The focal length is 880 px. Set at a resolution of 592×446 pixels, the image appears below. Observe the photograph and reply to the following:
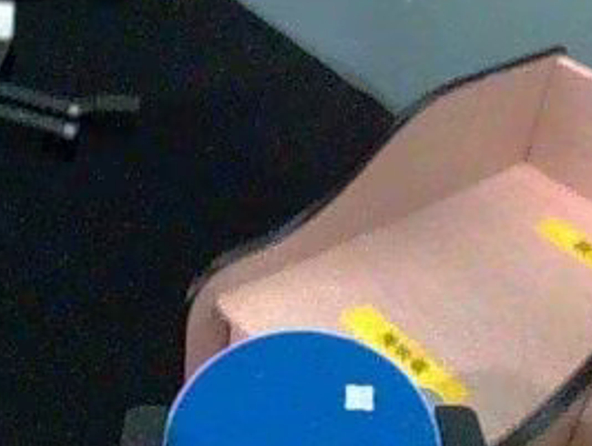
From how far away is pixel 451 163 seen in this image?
36.2 cm

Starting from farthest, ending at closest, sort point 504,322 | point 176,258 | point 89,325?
point 176,258
point 89,325
point 504,322

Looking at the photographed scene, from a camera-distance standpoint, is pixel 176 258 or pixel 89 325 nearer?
pixel 89 325

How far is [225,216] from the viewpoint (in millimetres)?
491

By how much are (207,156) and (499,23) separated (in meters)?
0.192

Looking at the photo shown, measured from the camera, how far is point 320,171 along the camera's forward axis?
0.538 m

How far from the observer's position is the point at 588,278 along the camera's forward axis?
0.340m

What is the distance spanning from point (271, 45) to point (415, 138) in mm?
355

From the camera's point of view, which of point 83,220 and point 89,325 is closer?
point 89,325

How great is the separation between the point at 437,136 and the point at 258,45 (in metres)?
0.348

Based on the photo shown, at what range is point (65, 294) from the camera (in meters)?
0.426

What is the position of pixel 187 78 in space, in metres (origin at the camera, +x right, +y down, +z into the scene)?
(-0.078, -0.103, 0.614)

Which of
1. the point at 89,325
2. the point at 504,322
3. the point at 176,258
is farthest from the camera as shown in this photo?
the point at 176,258

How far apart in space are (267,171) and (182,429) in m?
0.389

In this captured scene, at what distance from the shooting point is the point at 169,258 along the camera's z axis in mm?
457

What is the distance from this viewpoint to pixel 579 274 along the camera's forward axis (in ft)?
1.123

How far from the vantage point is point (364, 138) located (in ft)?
1.881

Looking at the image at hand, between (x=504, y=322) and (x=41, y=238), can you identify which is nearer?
(x=504, y=322)

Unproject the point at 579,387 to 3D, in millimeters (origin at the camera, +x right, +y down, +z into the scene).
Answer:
(83, 48, 263)

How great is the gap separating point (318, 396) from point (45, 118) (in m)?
0.224

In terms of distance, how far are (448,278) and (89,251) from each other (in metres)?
0.206

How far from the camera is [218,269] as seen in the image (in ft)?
1.000

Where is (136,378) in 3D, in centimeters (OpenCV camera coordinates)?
(-7.1, 6.8, 38.9)
